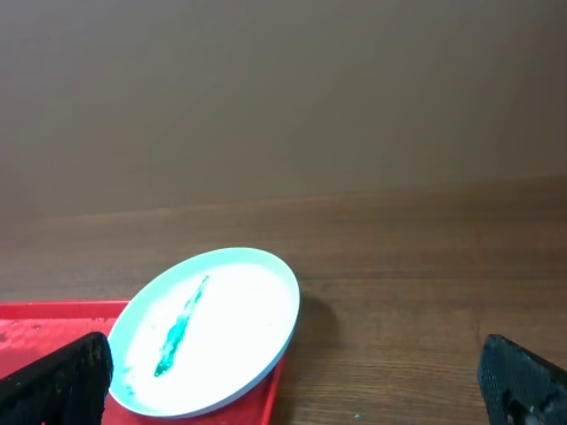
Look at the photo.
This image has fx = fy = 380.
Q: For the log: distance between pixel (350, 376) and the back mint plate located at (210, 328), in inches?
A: Close to 5.3 in.
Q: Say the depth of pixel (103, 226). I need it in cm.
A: Roughly 67.5 cm.
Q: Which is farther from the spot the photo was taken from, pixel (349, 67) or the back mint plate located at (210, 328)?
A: Pixel (349, 67) is farther.
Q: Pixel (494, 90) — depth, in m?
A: The depth is 0.506 m.
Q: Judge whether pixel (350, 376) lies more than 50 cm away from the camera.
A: nope
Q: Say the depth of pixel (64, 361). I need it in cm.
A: 7.8 cm, roughly.
